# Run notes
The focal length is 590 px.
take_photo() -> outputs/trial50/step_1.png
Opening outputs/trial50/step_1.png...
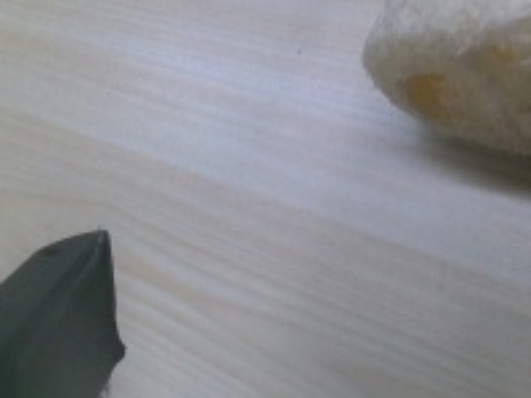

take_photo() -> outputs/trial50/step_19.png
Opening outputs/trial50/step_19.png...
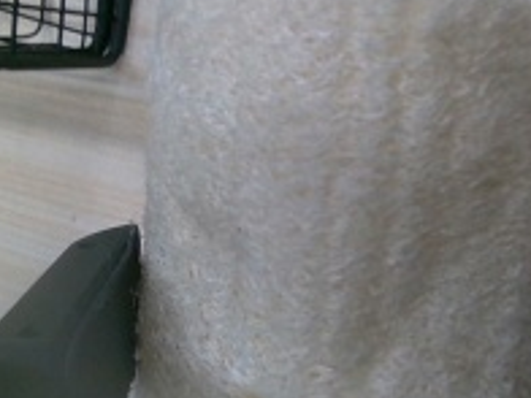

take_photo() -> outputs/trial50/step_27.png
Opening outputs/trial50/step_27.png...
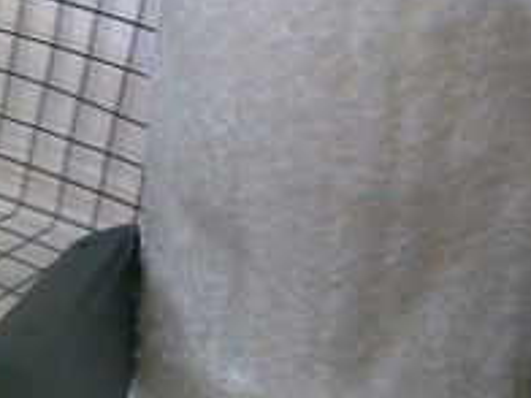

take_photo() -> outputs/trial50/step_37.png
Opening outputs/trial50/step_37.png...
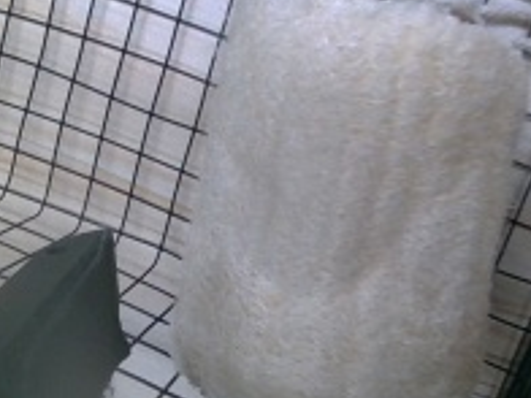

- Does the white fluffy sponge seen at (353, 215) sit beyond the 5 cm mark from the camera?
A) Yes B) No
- A
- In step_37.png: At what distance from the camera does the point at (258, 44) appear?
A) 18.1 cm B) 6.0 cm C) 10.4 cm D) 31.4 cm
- C
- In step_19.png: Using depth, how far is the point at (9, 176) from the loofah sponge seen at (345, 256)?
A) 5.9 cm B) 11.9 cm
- B
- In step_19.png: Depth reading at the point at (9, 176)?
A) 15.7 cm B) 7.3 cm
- A
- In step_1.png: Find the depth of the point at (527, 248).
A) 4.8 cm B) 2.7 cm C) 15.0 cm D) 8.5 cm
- C
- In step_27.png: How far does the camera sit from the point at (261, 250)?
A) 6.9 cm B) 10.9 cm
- A
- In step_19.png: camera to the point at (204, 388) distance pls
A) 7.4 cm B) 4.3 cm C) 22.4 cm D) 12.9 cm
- A
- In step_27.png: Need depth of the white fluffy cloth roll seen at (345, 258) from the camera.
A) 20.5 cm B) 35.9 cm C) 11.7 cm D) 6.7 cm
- D
